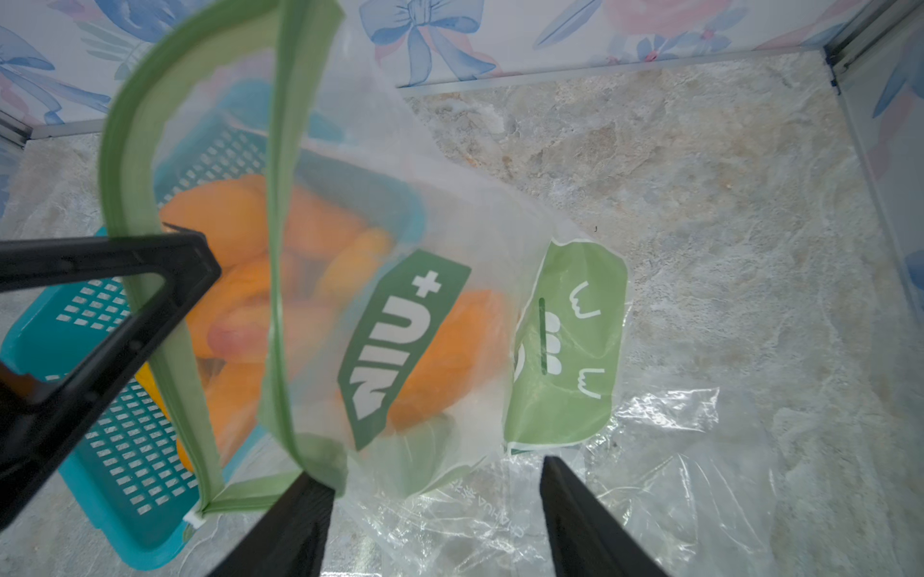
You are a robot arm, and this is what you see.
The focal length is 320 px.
What's the hand-relative offset to the teal basket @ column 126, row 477? Use centimetres. Round it. Reply in plain English. Answer: It needs 27 centimeters left, 17 centimeters down and 12 centimeters forward.
